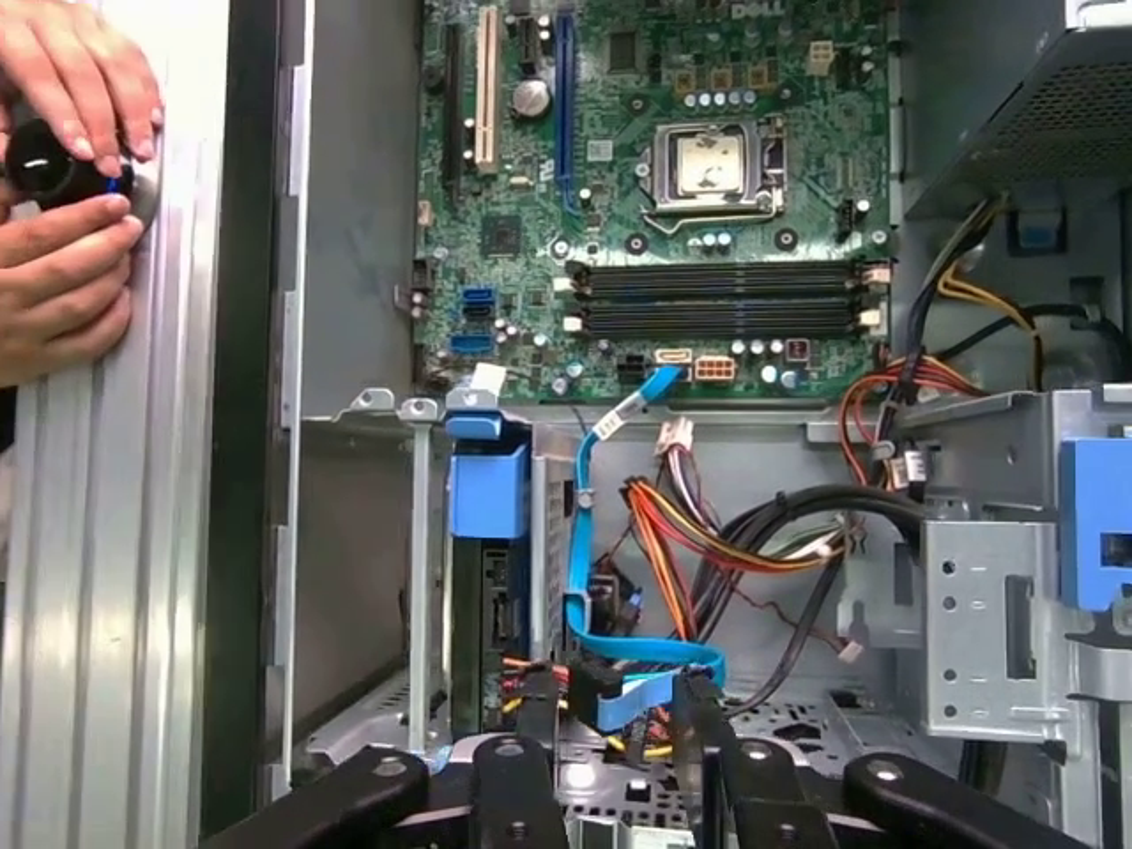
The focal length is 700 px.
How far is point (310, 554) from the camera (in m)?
0.278
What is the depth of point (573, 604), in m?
0.293
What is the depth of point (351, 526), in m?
0.320
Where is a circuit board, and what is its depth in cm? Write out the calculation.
Position in the image: (650, 140)
Opposite edges: (420, 201), (888, 201)
Span in pixels = 888 - 420 = 468 px
True span ~ 24.6 cm
Depth = focal length * true span / span in pixels = 700 * 24.6 / 468 = 36.8 cm
